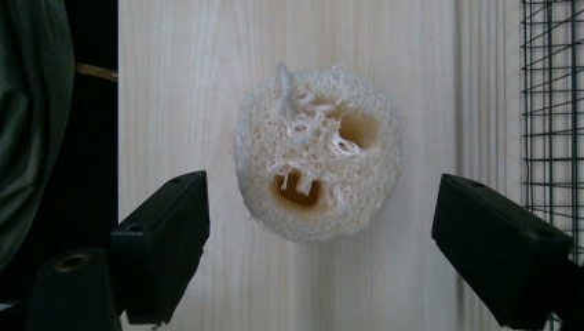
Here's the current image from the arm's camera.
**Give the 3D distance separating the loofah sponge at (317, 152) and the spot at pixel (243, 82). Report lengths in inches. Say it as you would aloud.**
Four inches

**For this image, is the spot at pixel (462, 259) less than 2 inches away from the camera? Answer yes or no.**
No

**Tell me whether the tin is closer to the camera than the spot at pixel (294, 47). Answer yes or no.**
No tin in view

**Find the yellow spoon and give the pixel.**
Not in the image

